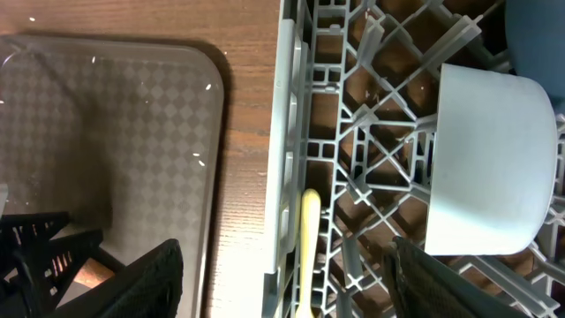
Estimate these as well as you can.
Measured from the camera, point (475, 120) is 13.4 cm away.
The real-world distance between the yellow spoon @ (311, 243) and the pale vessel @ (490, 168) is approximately 15.1 cm.
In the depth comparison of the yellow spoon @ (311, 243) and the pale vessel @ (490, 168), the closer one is the pale vessel.
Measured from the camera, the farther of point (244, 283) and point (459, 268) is point (244, 283).
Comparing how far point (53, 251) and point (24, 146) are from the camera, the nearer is point (53, 251).
